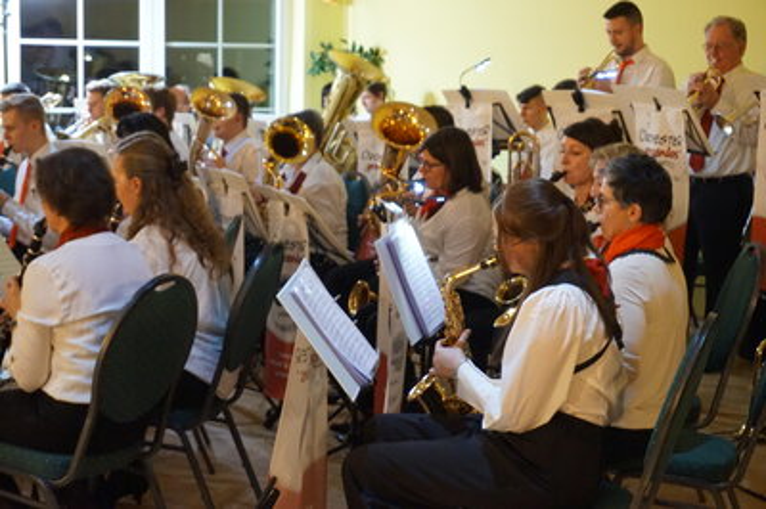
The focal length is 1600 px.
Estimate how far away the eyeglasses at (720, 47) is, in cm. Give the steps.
Edge pixels: (704, 47), (736, 47)
Real size ~ 13.4 cm
Size in pixels = 736 - 704 = 32 px
Distance from the camera = focal length * real size / size in pixels = 1600 * 13.4 / 32 = 670.0 cm
